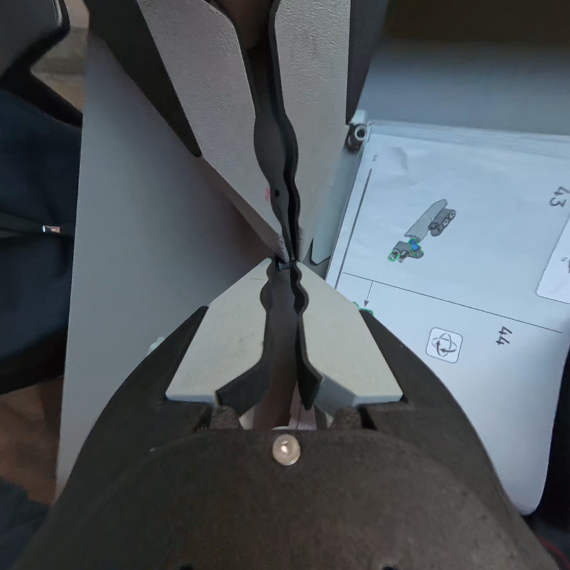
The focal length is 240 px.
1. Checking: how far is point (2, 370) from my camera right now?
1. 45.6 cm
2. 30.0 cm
2. 30.0 cm
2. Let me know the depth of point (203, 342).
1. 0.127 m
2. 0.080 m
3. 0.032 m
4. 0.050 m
2. 0.080 m
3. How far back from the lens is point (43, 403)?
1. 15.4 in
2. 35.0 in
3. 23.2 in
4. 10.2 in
1. 15.4 in
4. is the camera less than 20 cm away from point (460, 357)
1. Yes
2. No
1. Yes
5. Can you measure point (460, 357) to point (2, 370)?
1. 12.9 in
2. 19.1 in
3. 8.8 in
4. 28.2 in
2. 19.1 in
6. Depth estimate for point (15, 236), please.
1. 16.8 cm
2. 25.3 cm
2. 25.3 cm
